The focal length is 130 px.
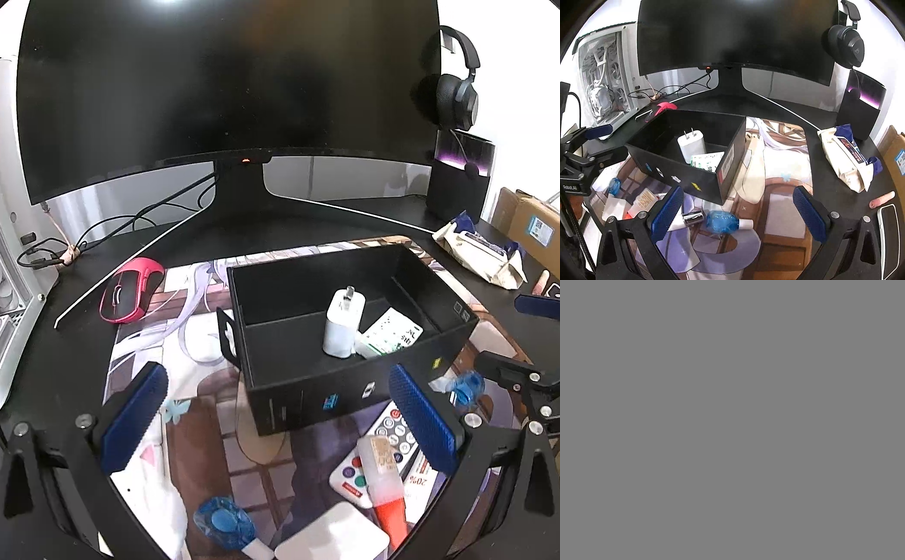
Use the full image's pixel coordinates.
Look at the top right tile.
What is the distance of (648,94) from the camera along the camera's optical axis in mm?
433

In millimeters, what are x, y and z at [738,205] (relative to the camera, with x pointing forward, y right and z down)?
(168, 0, 74)

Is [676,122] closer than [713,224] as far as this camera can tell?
No

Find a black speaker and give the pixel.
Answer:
(862,108)

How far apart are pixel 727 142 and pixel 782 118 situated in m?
0.191

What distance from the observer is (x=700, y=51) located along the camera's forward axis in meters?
0.257

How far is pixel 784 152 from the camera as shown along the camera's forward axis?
244 mm

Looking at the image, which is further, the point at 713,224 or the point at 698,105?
the point at 698,105

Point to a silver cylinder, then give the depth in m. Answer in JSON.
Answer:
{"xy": [694, 218], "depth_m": 0.138}

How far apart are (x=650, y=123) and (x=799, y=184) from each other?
0.280 meters

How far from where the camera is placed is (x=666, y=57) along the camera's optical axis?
278 millimetres

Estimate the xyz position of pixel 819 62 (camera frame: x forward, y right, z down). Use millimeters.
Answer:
(206, 180, -196)

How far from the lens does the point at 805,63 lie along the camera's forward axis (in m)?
0.220

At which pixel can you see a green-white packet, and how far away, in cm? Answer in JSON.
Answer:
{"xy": [707, 162], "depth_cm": 19.5}

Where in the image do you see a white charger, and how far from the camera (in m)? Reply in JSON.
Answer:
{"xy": [693, 145], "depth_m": 0.199}

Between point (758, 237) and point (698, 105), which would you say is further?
point (698, 105)

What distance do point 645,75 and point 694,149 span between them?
17.04 inches

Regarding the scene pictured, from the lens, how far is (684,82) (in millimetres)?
551

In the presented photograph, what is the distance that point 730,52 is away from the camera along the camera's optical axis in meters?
0.247

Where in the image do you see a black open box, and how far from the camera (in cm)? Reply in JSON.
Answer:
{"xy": [698, 183], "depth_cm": 14.1}

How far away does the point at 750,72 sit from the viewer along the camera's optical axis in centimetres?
42.6

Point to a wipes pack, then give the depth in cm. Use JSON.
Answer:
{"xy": [847, 159], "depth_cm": 19.3}

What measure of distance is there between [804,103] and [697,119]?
43.0cm
